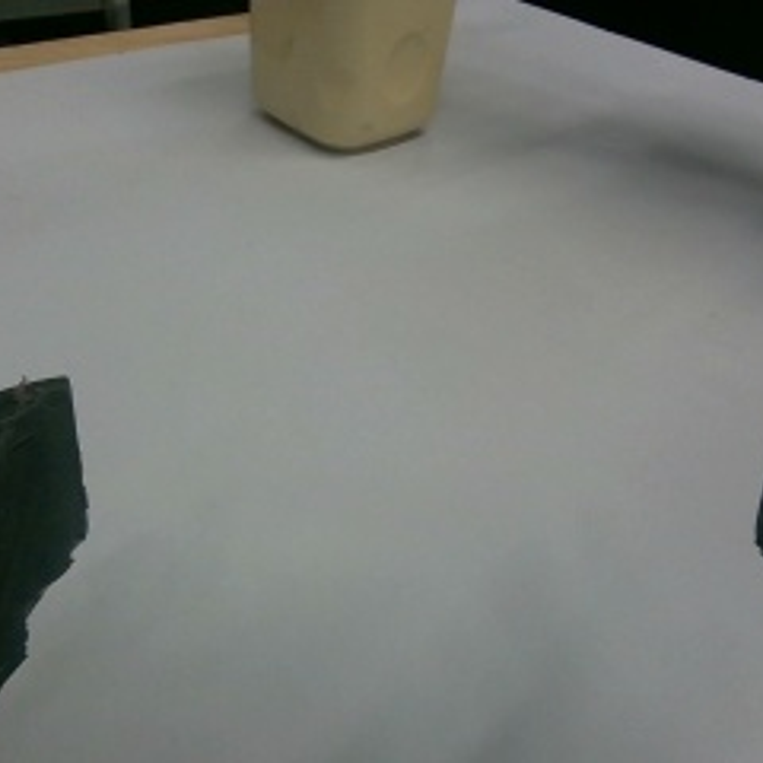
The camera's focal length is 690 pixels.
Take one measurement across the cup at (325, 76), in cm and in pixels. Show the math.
True size ≈ 9.7 cm
Edge pixels: (252, 76), (440, 76)
Apparent size = 440 - 252 = 188 px
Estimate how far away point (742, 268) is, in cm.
31.5
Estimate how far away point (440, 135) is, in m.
0.389
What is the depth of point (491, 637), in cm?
16.7
